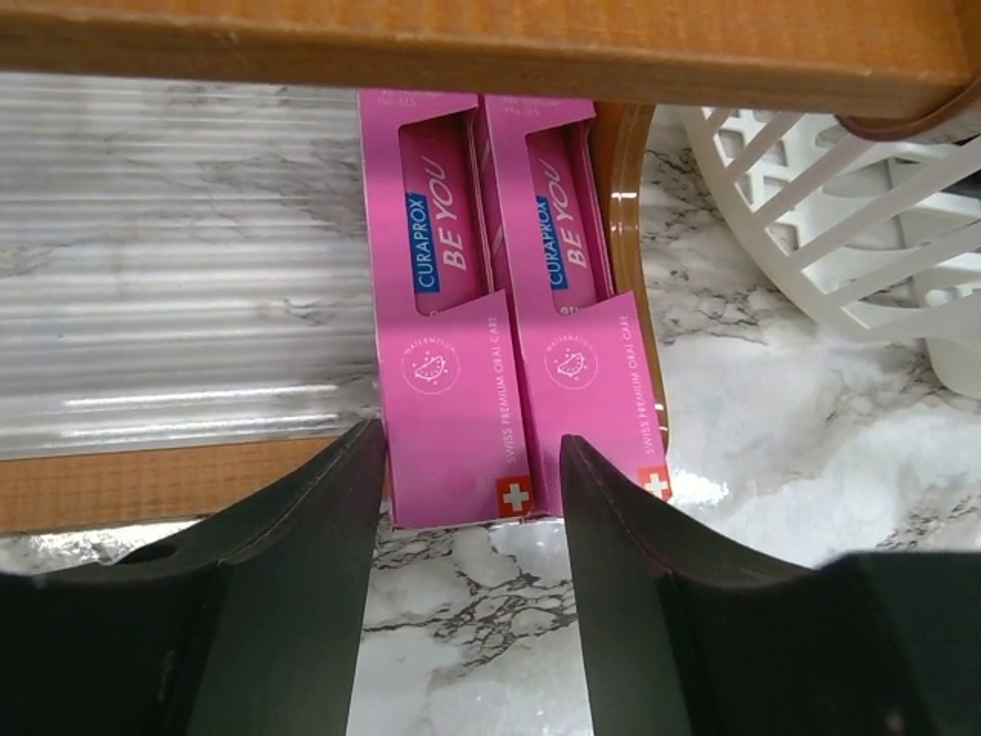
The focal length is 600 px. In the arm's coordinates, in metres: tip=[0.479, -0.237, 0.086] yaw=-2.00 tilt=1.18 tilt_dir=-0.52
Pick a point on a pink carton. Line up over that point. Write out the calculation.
Pink carton: pixel (587, 387)
Where the gripper would land: (465, 454)
Error right in the picture ≈ 0.034 m
Error up in the picture ≈ 0.020 m
Picture right, in the arm's axes = (cos(yaw), sin(yaw)) = (cos(-2.00), sin(-2.00)) = (-0.416, -0.909)
Picture up, in the arm's axes = (-sin(yaw), cos(yaw)) = (0.909, -0.416)
Move = error right · picture right + error up · picture up = 0.034 · (-0.416, -0.909) + 0.020 · (0.909, -0.416) = (0.004, -0.039) m
Goal = tip + move = (0.479, -0.237) + (0.004, -0.039) = (0.483, -0.276) m
Distance to move = √(0.004² + (-0.039)²) = 0.039 m
Lined up before moving (within 0.02 m)? 0.039 ≥ 0.02, so no
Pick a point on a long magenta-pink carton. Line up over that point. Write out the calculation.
Long magenta-pink carton: pixel (448, 371)
Where the gripper would land: (465, 454)
Error right in the picture ≈ -0.005 m
Error up in the picture ≈ 0.022 m
Picture right, in the arm's axes = (cos(yaw), sin(yaw)) = (cos(-2.00), sin(-2.00)) = (-0.416, -0.909)
Picture up, in the arm's axes = (-sin(yaw), cos(yaw)) = (0.909, -0.416)
Move = error right · picture right + error up · picture up = -0.005 · (-0.416, -0.909) + 0.022 · (0.909, -0.416) = (0.022, -0.005) m
Goal = tip + move = (0.479, -0.237) + (0.022, -0.005) = (0.501, -0.242) m
Distance to move = √(0.022² + (-0.005)²) = 0.023 m
Lined up before moving (within 0.02 m)? 0.023 ≥ 0.02, so no
